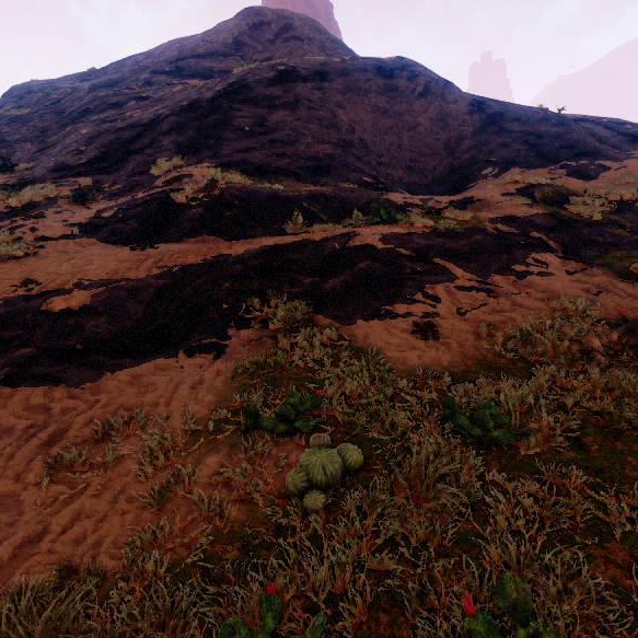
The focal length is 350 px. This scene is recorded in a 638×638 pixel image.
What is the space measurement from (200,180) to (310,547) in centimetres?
885

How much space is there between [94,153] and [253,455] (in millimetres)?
14049

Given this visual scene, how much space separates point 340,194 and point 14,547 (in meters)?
9.35

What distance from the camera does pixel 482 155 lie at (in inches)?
588

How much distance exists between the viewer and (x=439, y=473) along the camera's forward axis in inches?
94.6

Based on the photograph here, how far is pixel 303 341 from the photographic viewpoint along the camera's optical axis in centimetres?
475

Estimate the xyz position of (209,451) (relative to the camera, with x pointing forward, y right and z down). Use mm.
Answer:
(3242, -983, 1191)

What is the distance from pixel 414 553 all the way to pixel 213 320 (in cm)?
416

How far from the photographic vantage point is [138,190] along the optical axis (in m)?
10.1

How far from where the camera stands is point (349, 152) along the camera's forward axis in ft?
42.2

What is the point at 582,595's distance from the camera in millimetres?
1702

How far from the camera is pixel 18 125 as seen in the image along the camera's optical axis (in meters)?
18.7

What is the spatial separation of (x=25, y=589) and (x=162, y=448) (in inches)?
50.4

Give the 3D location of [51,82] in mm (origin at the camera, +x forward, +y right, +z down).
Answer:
(27422, -20926, -18604)

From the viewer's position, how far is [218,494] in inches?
108

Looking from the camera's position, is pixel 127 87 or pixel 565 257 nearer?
pixel 565 257

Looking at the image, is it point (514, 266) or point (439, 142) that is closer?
point (514, 266)

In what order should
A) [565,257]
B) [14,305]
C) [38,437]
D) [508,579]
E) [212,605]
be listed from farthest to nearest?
1. [565,257]
2. [14,305]
3. [38,437]
4. [212,605]
5. [508,579]

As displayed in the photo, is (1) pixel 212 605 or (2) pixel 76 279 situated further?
(2) pixel 76 279

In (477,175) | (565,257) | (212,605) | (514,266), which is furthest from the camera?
(477,175)

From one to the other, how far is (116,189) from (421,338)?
10.2m

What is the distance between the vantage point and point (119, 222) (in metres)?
8.16

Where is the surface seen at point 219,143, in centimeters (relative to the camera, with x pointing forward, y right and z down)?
(1195, -341, -605)
